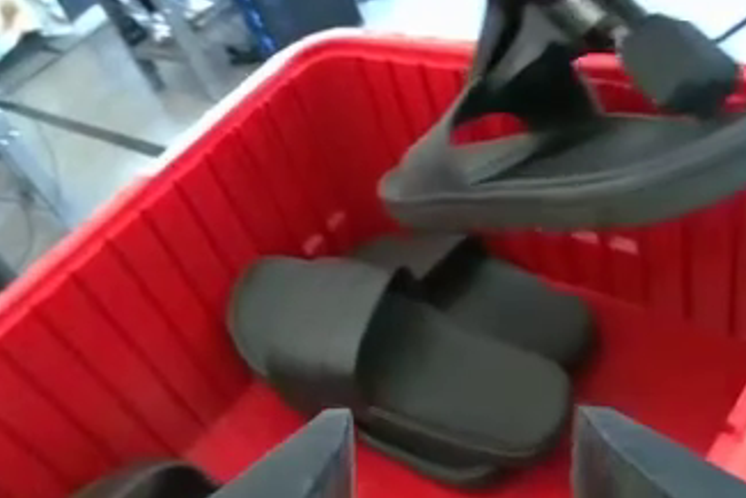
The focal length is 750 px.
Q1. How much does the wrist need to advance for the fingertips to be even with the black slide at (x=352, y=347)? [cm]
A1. about 33.9 centimetres

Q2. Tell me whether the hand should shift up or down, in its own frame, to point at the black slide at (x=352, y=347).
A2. down

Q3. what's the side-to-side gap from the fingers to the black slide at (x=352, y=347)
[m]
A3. left 0.041 metres

